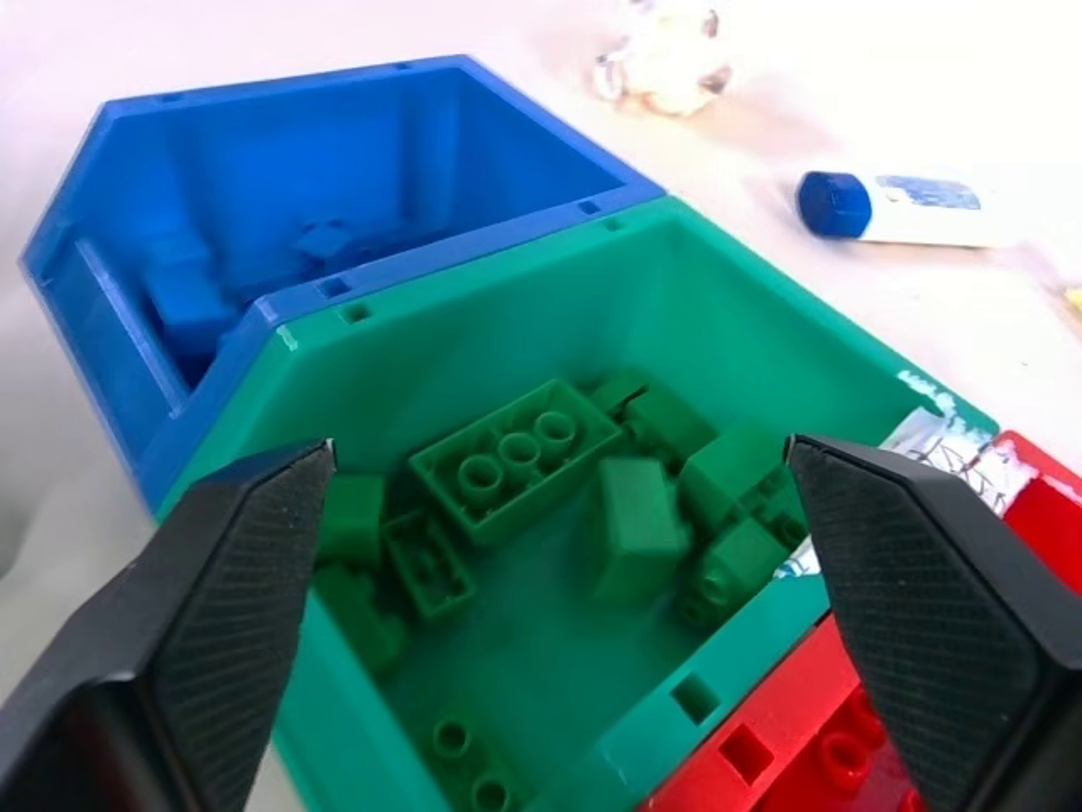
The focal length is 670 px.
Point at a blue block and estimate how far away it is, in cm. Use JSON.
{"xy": [445, 170], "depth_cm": 27.9}
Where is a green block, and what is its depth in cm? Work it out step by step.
Location: (437, 582)
Opposite edges: (401, 517), (453, 610)
Size in pixels = √((453 − 401)² + (610 − 517)²) = 107 px
True size ≈ 2.9 cm
Distance from the camera = focal length × true size / size in pixels = 670 × 2.9 / 107 = 18.2 cm
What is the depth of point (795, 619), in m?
0.128
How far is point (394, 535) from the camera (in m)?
0.182
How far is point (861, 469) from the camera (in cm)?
8.3
